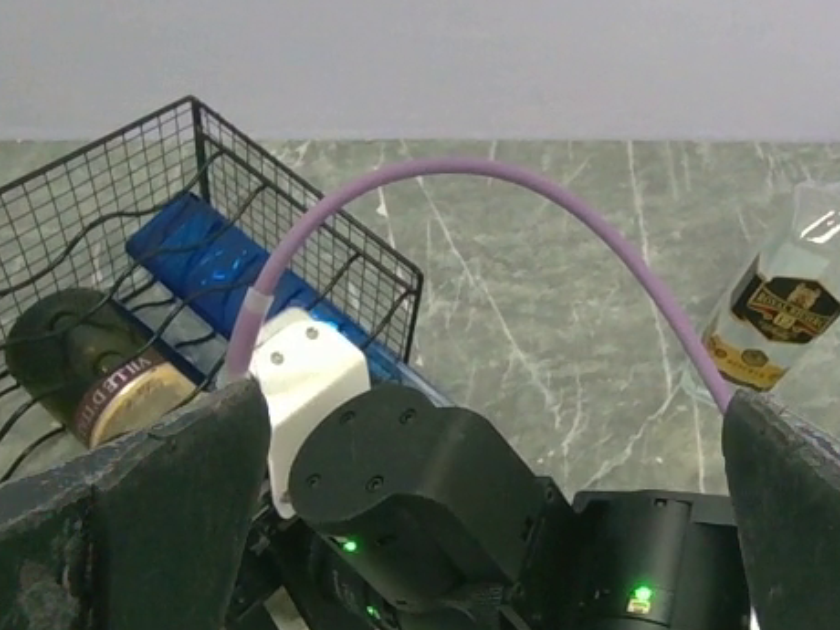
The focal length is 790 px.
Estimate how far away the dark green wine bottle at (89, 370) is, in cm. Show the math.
True size ≈ 6.7 cm
Endpoints: (50, 410), (136, 324)
Size in pixels = √((136 - 50)² + (410 - 324)²) = 122 px
Distance from the camera = focal length · true size / size in pixels = 790 · 6.7 / 122 = 43.4 cm
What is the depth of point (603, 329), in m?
0.66
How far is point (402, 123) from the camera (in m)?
0.74
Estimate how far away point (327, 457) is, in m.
0.27
